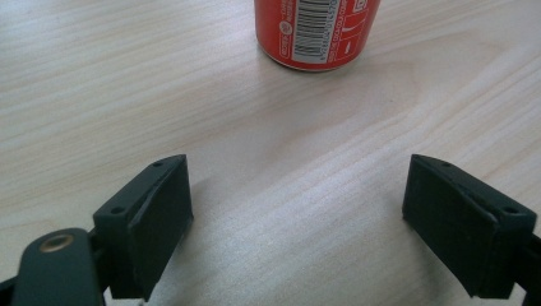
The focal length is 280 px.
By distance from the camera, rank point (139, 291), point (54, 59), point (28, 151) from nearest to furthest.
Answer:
point (139, 291) → point (28, 151) → point (54, 59)

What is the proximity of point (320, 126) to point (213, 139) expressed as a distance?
0.05 metres

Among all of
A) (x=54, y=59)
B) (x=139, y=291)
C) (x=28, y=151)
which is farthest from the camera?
(x=54, y=59)

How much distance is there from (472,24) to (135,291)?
0.20 meters

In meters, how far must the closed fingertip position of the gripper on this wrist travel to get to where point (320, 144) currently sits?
0.02

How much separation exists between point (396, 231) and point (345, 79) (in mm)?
75

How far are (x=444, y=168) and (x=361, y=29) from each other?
78 mm

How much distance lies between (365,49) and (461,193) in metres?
0.10

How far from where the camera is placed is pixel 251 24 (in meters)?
0.16

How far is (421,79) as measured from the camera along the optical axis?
137mm

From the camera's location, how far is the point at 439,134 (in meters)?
0.12

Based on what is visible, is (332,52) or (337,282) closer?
(337,282)

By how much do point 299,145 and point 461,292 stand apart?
0.250ft

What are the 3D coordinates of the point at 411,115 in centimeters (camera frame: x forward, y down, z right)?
(12.6, -1.7, 6.4)

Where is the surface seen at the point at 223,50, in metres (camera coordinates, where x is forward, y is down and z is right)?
(0.147, -0.055, -0.025)

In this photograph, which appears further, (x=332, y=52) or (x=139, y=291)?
(x=332, y=52)

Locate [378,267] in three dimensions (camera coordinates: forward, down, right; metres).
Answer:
(0.095, 0.039, 0.037)

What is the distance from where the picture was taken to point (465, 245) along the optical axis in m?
0.07

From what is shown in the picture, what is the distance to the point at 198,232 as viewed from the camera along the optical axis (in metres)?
0.10

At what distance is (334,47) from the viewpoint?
0.13m

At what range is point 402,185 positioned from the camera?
11.0 centimetres

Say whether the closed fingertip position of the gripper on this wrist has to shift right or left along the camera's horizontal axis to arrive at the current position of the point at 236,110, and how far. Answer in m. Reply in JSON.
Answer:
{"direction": "left", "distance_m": 0.025}

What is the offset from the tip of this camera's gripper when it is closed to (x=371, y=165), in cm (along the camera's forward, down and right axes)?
(0.0, -0.3, 3.2)

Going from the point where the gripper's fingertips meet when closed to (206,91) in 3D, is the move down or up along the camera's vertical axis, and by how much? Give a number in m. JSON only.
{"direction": "up", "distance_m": 0.037}

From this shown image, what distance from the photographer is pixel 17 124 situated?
0.407 feet

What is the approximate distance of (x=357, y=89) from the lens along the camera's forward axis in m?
0.13

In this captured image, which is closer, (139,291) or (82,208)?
(139,291)
